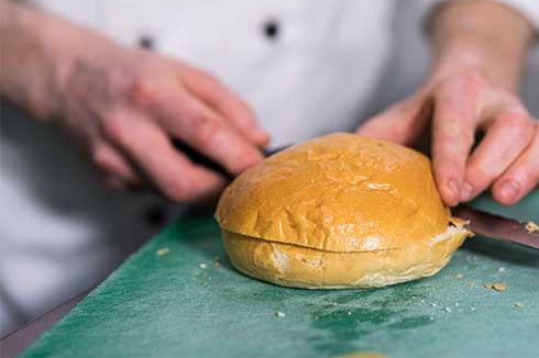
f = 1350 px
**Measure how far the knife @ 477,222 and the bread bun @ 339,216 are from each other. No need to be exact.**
8 cm

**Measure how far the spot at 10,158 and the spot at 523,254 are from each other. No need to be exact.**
36 cm

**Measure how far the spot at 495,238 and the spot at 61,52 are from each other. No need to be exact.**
28 cm

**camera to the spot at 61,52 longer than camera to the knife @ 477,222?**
Yep

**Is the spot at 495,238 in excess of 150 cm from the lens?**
Nope

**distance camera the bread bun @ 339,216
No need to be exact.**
59 cm

